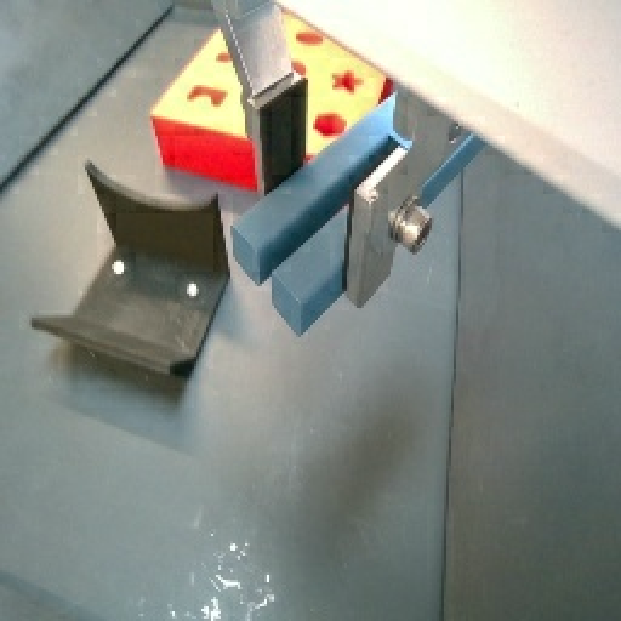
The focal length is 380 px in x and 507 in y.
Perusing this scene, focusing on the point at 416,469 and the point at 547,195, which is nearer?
the point at 416,469

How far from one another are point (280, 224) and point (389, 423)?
191 millimetres

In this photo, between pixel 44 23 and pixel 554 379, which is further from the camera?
pixel 44 23

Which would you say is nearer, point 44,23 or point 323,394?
point 323,394

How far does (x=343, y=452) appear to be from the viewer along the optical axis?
278 mm

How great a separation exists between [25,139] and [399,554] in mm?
513

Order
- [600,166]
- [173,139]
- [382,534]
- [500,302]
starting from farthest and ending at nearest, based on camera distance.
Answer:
1. [173,139]
2. [500,302]
3. [382,534]
4. [600,166]

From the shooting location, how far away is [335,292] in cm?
13.1

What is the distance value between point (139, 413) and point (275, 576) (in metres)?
0.14

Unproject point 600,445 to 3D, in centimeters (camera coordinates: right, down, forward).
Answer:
(15.7, 5.4, 19.8)

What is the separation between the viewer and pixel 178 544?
248 mm

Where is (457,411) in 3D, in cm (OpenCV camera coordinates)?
(11.5, 5.6, 28.1)

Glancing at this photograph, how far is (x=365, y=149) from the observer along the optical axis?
155 mm

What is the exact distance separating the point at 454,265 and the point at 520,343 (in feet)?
0.36

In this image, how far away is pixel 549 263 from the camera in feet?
0.91

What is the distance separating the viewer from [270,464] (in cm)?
27.4

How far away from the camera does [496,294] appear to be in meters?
0.30

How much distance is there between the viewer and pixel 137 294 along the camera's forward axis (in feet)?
1.11

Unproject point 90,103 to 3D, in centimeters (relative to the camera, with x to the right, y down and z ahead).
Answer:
(-28.6, -20.9, 50.5)

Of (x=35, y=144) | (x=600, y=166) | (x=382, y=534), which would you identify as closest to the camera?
(x=600, y=166)

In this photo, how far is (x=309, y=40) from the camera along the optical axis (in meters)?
0.48

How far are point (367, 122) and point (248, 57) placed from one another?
0.207ft

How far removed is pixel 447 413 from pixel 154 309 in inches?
9.97
